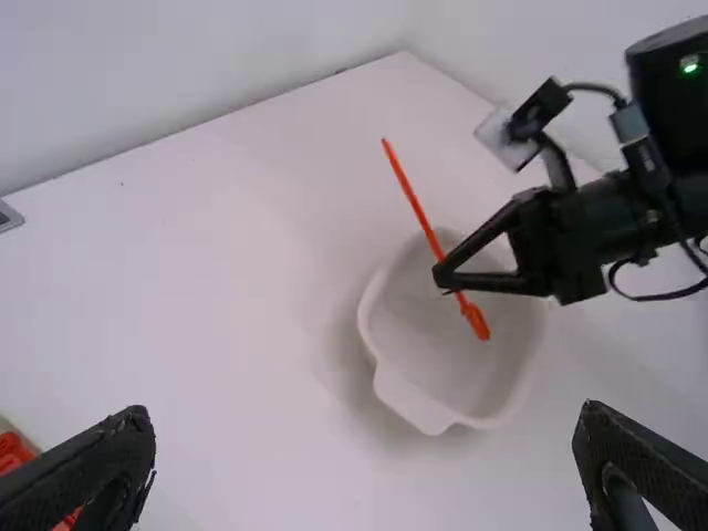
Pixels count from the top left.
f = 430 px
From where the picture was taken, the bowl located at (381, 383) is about 11 in away.
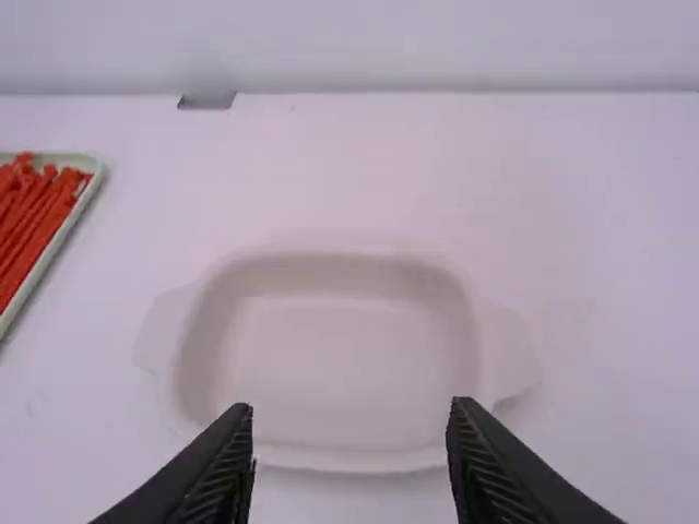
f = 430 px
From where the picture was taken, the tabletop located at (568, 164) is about 16 in away.
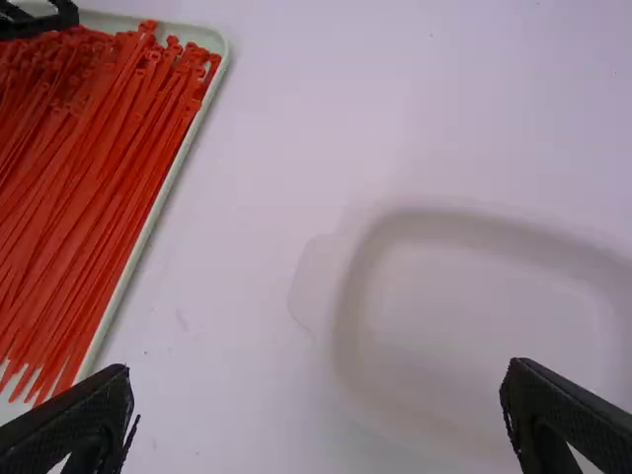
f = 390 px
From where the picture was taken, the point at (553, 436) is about 3 in away.
